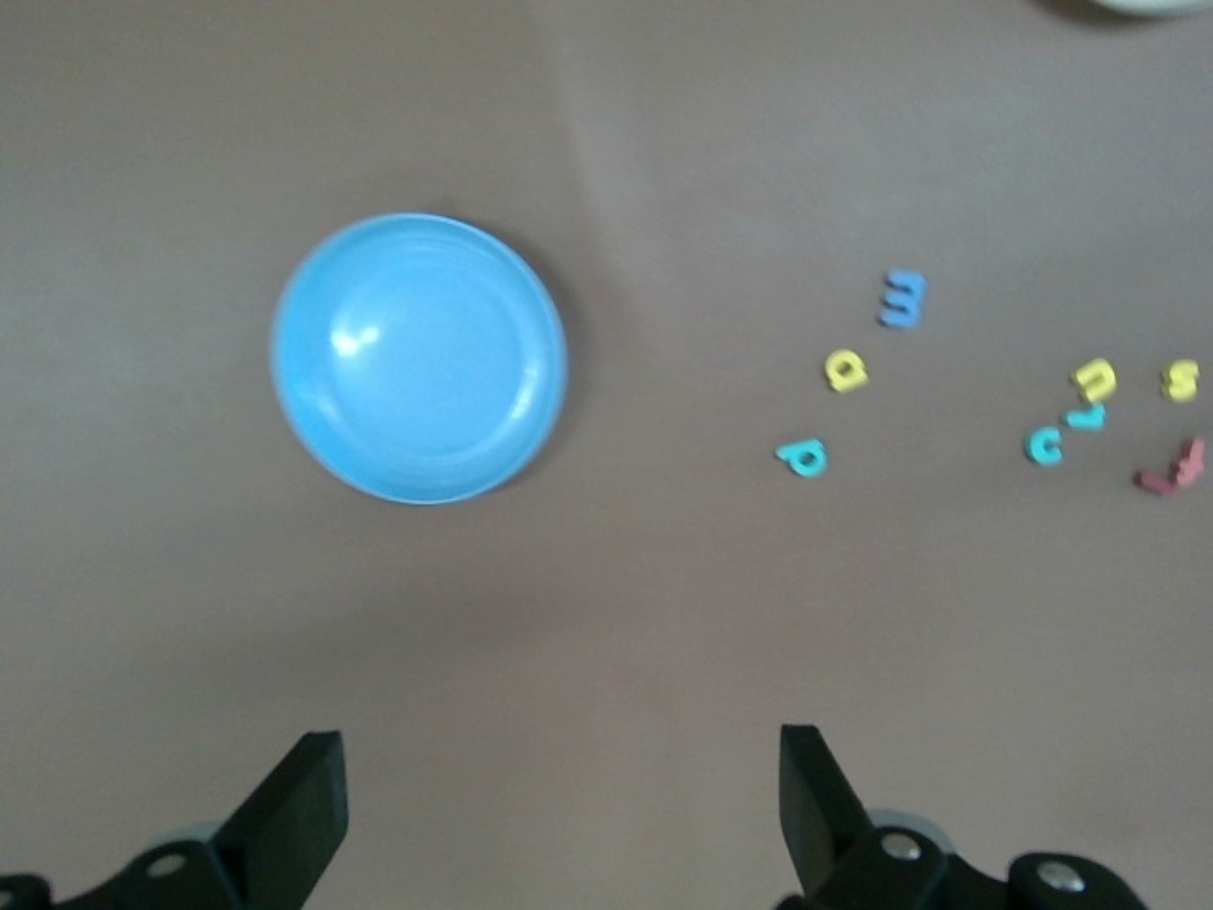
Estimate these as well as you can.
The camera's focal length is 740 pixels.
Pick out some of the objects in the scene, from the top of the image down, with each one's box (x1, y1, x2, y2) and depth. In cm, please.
- blue plate: [271, 214, 567, 504], 51.8 cm
- yellow letter: [824, 349, 868, 392], 52.4 cm
- yellow letter: [1071, 358, 1116, 404], 52.0 cm
- yellow letter: [1164, 360, 1200, 402], 52.0 cm

